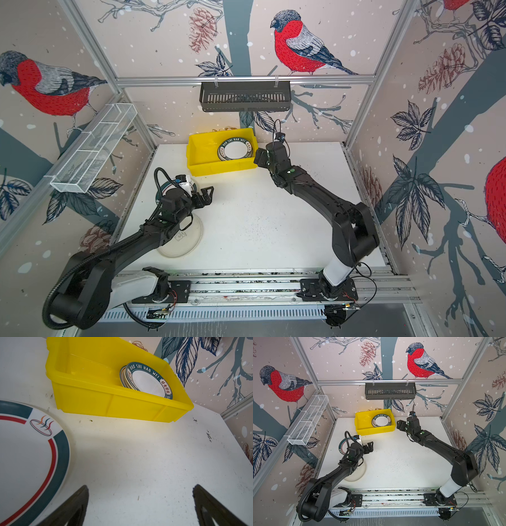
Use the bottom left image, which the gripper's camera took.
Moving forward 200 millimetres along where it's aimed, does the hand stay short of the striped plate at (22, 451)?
No.
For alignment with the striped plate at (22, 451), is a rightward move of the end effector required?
No.
